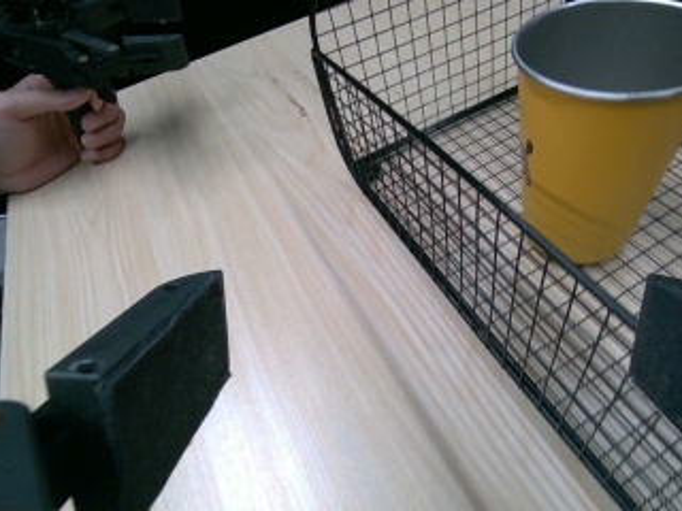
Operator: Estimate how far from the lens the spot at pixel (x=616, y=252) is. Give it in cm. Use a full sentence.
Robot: The distance between the lens and the spot at pixel (x=616, y=252) is 24.3 cm.
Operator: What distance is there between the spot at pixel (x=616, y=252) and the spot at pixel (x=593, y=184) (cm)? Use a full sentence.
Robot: The Euclidean distance from the spot at pixel (x=616, y=252) to the spot at pixel (x=593, y=184) measures 7.0 cm.
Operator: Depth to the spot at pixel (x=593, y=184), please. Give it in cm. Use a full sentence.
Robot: The depth of the spot at pixel (x=593, y=184) is 19.6 cm.
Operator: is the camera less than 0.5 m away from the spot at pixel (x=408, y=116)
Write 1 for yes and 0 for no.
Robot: 1
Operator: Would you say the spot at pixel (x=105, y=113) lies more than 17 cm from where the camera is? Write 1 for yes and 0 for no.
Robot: 1
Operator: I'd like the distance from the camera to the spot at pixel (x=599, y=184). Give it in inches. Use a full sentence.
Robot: The spot at pixel (x=599, y=184) sits 7.7 in from the camera.
